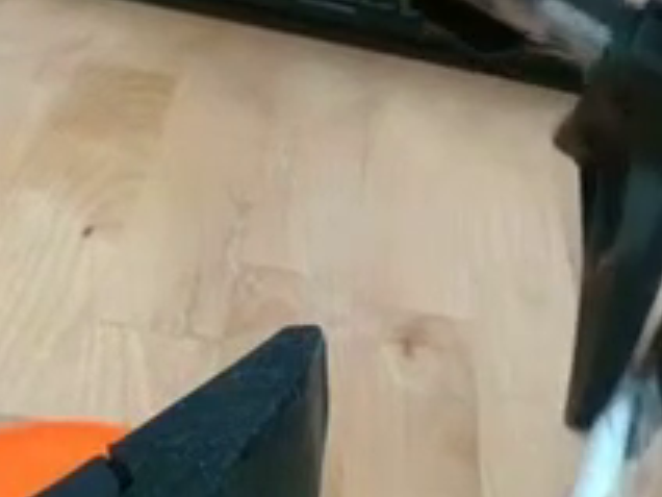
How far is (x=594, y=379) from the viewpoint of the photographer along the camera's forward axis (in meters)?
0.208

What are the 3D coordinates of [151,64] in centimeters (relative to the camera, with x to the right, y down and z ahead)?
(-8.7, -9.0, 50.0)

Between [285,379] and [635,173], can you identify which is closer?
[285,379]

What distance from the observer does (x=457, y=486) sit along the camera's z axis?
1.108 ft

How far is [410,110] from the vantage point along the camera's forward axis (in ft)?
1.679

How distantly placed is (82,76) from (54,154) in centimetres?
6.4

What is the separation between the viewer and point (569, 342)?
0.400m

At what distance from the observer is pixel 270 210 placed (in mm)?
431

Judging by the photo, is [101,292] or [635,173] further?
[101,292]

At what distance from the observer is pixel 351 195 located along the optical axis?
1.473ft

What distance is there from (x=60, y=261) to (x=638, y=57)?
0.812ft

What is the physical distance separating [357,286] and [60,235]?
0.115 meters

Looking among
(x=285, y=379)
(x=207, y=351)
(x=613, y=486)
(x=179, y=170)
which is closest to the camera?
(x=285, y=379)

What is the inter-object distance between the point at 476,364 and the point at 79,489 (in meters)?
0.318

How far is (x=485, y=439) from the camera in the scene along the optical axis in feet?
1.166

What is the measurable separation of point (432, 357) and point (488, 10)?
0.541ft

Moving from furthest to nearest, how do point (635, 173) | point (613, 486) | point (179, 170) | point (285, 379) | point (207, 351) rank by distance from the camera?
point (179, 170) → point (207, 351) → point (635, 173) → point (613, 486) → point (285, 379)

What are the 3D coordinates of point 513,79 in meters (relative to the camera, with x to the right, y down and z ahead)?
(0.103, -0.095, 0.558)

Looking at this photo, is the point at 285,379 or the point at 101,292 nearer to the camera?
the point at 285,379

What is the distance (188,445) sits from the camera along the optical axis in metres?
0.079

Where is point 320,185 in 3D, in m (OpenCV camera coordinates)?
(-0.004, -0.028, 0.448)

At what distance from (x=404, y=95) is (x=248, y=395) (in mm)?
445

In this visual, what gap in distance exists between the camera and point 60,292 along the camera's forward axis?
37.3 cm
